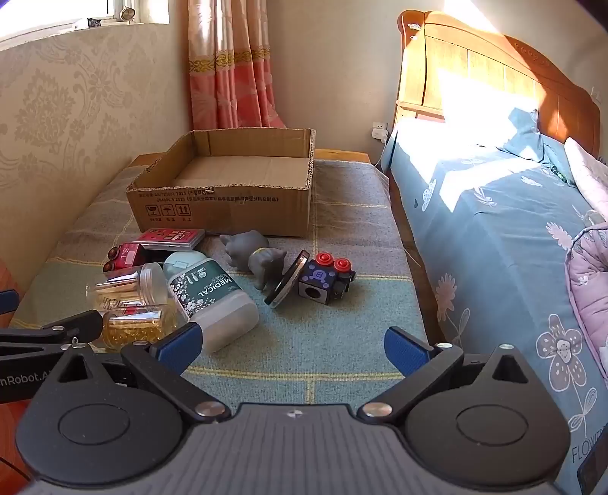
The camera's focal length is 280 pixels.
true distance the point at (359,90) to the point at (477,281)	123.0 centimeters
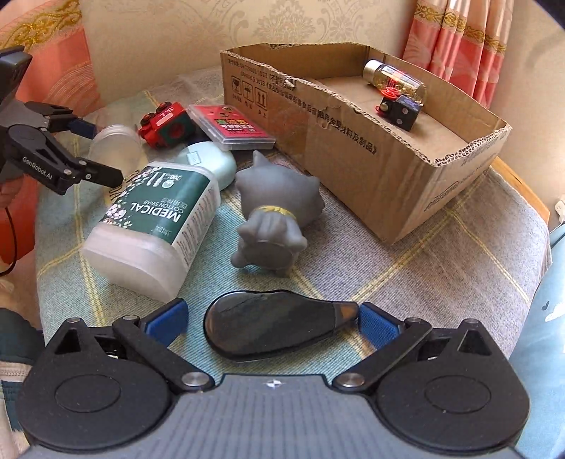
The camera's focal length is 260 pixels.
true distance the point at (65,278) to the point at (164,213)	11.1 centimeters
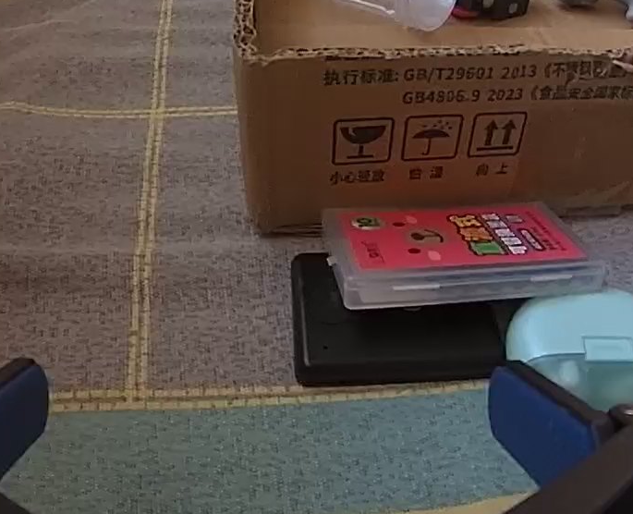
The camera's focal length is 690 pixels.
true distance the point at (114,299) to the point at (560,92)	17.2 centimeters
